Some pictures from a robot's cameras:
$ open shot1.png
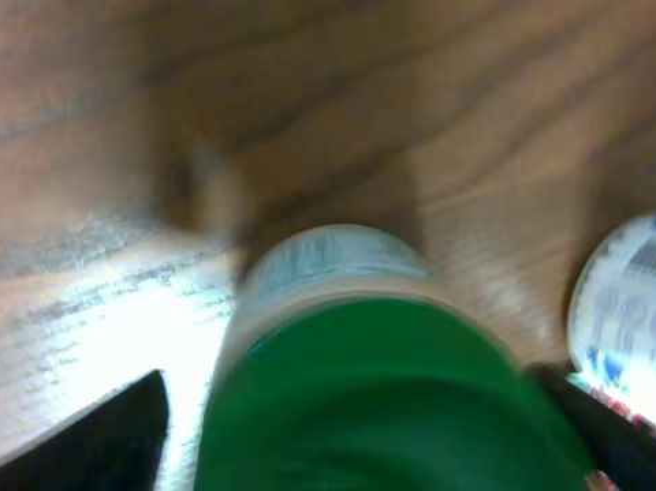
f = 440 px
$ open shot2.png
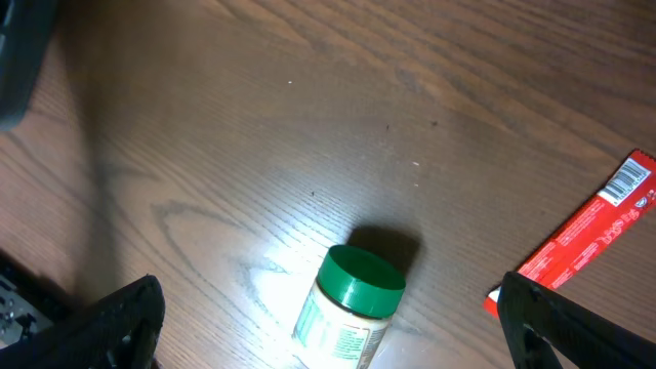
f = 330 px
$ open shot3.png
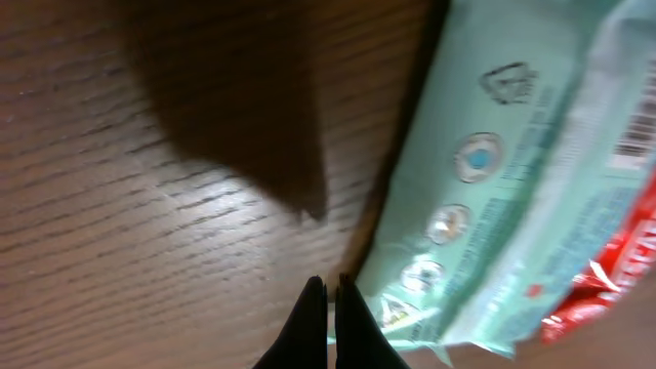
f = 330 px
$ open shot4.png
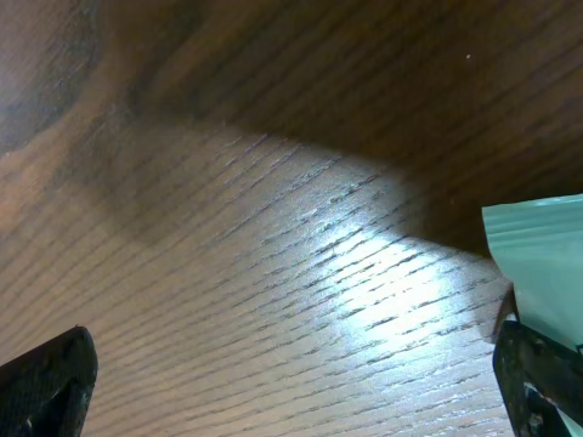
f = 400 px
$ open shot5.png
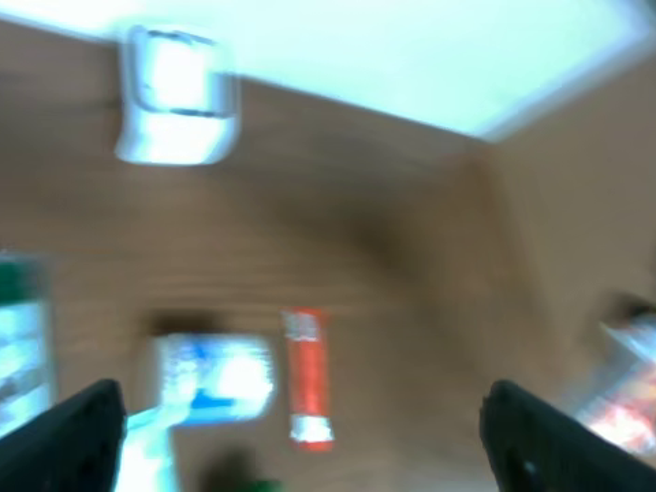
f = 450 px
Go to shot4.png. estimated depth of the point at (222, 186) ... 4 inches
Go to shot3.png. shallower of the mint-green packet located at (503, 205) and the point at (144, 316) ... the mint-green packet located at (503, 205)
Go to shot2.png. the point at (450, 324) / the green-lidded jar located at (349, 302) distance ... 4 inches
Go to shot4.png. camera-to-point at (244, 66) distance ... 3 inches
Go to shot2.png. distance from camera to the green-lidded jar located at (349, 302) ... 9 inches
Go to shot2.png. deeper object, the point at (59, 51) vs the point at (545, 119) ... the point at (59, 51)
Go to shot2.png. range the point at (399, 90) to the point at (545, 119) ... 4 inches
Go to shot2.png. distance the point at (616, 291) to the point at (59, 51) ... 23 inches
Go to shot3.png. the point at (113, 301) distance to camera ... 4 inches
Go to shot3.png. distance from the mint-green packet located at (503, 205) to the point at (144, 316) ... 5 inches
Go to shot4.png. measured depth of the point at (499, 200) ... 3 inches
